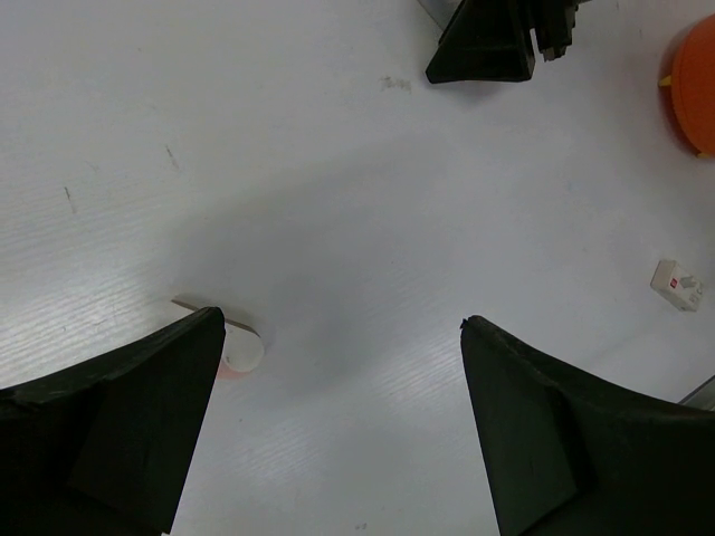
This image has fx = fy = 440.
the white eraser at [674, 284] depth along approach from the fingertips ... 18 cm
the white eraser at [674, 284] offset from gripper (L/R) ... 32 cm right
